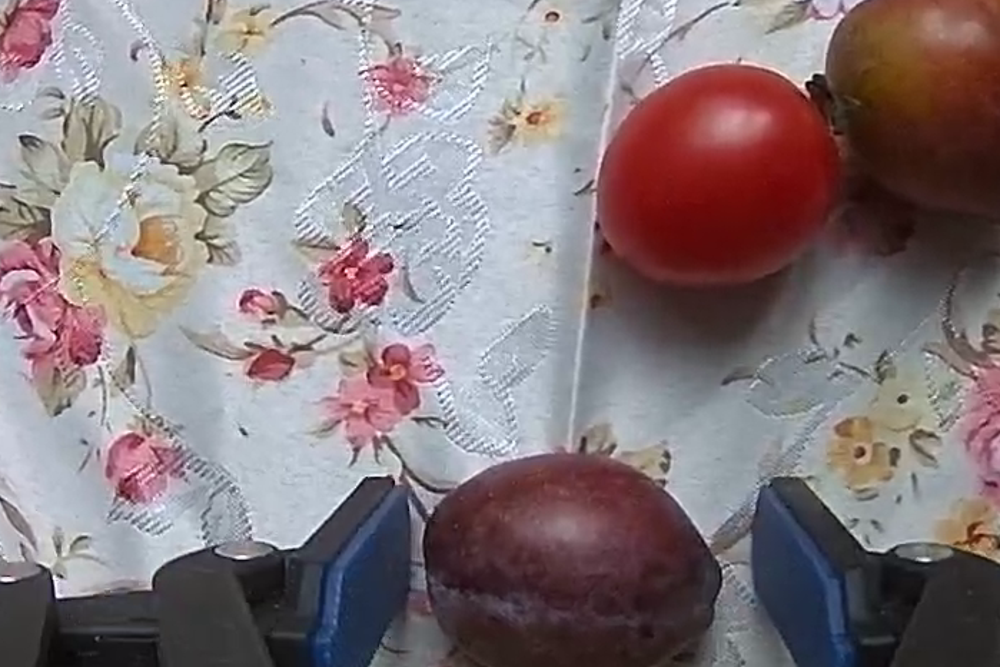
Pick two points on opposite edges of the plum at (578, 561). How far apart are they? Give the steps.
True span ≈ 3.6 cm
Edges: (462, 649), (669, 494)
Span in pixels = √((669 - 462)² + (649 - 494)²) = 259 px
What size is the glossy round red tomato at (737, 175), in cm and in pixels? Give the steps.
True span ≈ 3.4 cm
Edges: (600, 175), (841, 175)
Span in pixels = 841 - 600 = 241 px
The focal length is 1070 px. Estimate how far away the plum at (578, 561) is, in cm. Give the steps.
Depth = focal length × true span / span in pixels = 1070 × 3.6 / 259 = 14.9 cm
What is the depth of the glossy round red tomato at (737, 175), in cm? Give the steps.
Depth = focal length × true span / span in pixels = 1070 × 3.4 / 241 = 15.1 cm
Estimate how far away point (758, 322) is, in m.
0.166
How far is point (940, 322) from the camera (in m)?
0.166
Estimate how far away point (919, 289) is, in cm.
16.7
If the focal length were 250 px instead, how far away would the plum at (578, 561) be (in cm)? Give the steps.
Depth = focal length × true span / span in pixels = 250 × 3.6 / 259 = 3.5 cm
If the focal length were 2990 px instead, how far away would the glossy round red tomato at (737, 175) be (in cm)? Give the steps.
Depth = focal length × true span / span in pixels = 2990 × 3.4 / 241 = 42.2 cm
